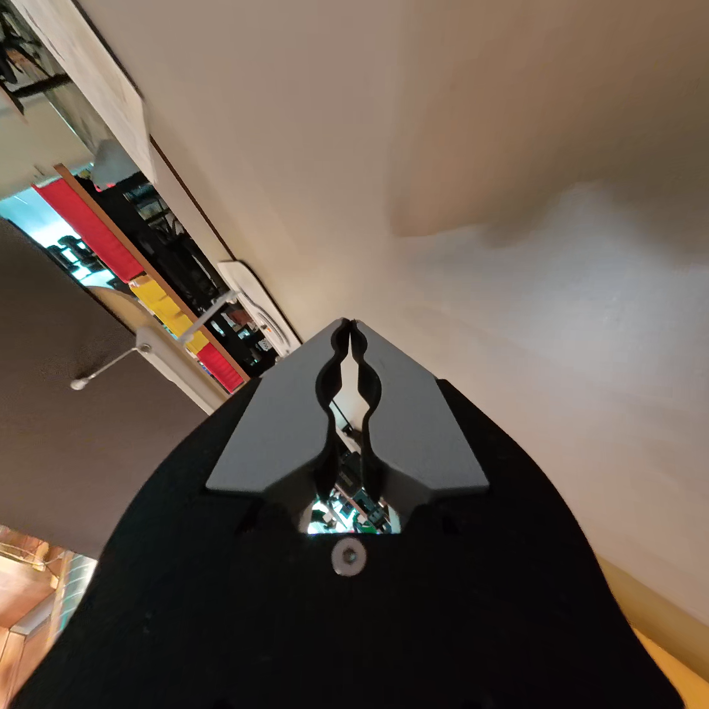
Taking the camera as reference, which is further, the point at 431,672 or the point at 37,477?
the point at 37,477

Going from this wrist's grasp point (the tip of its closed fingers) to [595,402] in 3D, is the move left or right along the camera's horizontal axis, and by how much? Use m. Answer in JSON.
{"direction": "right", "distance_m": 0.099}

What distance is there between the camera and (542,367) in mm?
130

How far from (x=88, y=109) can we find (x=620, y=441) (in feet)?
17.92

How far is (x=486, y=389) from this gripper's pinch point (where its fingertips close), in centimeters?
8.5

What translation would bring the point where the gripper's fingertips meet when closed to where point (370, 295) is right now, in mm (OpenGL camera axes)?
(10, 25, -44)

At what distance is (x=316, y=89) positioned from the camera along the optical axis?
120mm

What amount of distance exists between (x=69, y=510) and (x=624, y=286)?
57.3 centimetres

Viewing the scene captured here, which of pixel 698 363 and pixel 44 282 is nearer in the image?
pixel 698 363

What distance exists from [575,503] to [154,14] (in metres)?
0.37

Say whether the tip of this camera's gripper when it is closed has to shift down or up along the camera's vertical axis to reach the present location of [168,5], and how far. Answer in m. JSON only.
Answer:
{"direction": "up", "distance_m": 0.163}

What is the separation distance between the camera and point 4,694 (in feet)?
7.40

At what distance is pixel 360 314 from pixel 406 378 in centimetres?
13.3

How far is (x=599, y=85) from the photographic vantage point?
6.5 centimetres

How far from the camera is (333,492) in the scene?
2460mm

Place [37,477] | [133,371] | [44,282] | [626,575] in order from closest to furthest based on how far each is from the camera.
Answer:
1. [626,575]
2. [44,282]
3. [133,371]
4. [37,477]

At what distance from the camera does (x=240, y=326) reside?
4290 millimetres

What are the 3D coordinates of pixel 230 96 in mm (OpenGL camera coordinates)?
(-68, 142, -164)

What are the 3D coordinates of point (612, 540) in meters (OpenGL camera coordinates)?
(0.154, -0.111, -0.177)

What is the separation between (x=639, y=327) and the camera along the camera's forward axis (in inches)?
3.59

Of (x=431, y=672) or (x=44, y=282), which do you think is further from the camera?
(x=44, y=282)

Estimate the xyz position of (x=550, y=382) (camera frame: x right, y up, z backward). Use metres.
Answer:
(0.087, -0.012, -0.132)

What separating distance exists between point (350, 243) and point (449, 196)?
0.08 metres

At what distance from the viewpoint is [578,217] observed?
8.4 cm

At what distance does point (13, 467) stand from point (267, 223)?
0.40m

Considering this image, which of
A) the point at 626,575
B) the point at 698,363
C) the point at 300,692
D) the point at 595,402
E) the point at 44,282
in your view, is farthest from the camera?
the point at 44,282

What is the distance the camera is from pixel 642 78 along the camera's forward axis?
61mm
